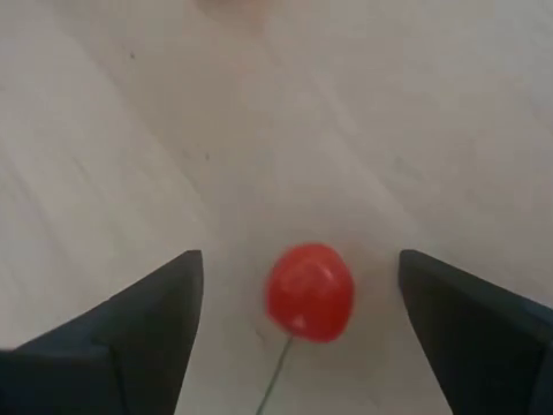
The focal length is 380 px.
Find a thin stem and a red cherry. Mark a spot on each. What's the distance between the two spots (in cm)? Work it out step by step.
Thin stem: pixel (272, 384), depth ≈ 11.3 cm
Red cherry: pixel (311, 281), depth ≈ 9.9 cm
Gap across the image ≈ 3.6 cm
Depth gap = 11.3 - 9.9 = 1.4 cm
Distance = √(gap across the image² + depth gap²) = √(3.6² + 1.4²) = 3.9 cm
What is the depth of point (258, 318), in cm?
11.6
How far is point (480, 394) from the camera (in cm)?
7.2
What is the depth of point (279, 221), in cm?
11.8
